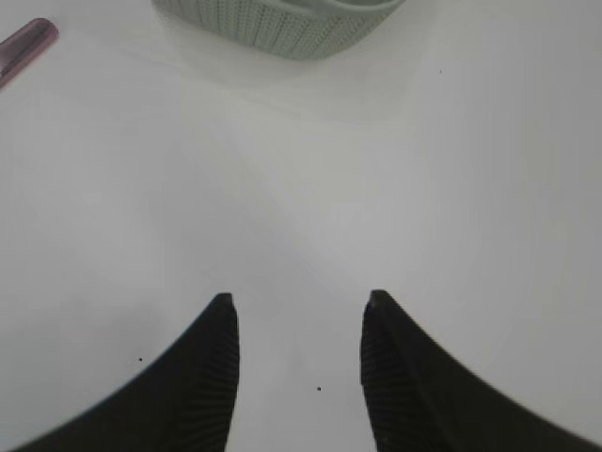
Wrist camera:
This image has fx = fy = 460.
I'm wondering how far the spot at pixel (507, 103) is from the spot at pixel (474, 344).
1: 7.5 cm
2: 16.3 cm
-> 2
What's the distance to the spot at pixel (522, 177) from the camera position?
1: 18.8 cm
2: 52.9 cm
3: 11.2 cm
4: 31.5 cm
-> 4
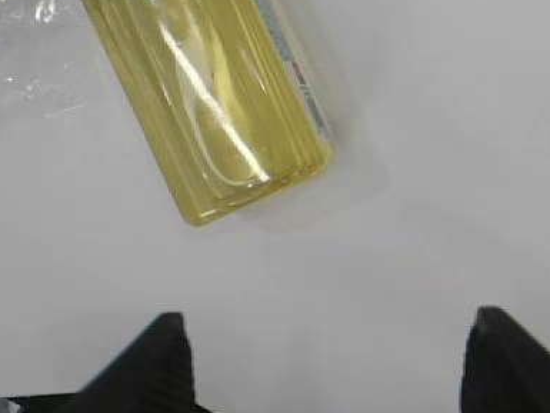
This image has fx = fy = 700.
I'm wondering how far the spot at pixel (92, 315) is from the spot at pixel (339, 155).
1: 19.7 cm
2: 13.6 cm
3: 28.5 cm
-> 2
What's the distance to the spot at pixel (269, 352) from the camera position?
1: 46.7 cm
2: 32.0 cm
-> 2
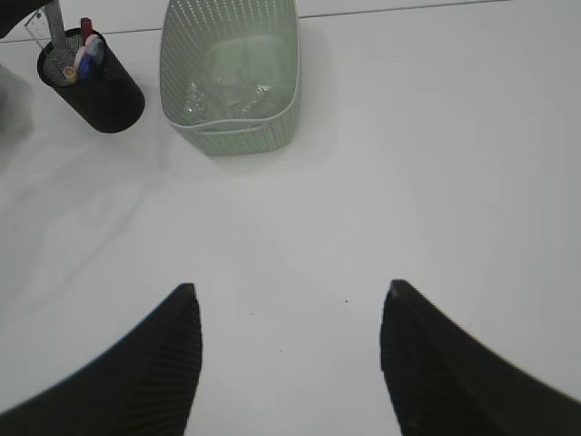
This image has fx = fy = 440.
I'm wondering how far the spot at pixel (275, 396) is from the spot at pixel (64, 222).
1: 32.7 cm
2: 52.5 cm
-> 1
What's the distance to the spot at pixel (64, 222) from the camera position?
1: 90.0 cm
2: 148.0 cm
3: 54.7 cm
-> 3
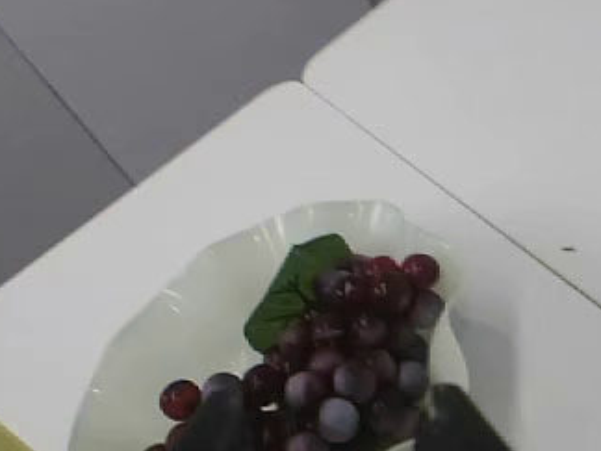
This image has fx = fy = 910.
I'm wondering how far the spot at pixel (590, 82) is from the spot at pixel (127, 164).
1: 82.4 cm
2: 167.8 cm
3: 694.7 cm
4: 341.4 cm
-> 1
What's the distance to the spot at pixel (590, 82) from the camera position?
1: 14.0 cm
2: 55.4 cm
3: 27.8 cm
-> 2
